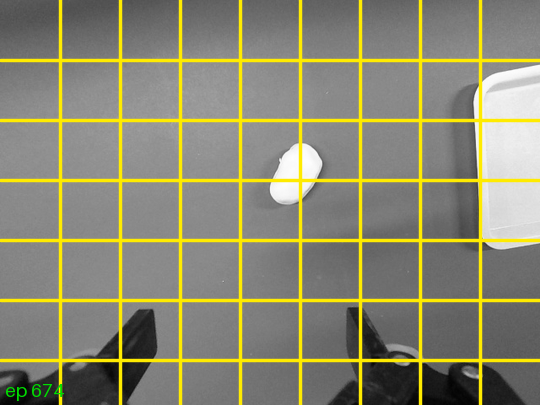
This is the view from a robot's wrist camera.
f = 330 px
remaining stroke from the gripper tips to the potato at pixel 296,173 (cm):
30.8
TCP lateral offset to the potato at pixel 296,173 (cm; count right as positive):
+4.4
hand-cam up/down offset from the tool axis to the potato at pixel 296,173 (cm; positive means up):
+8.2
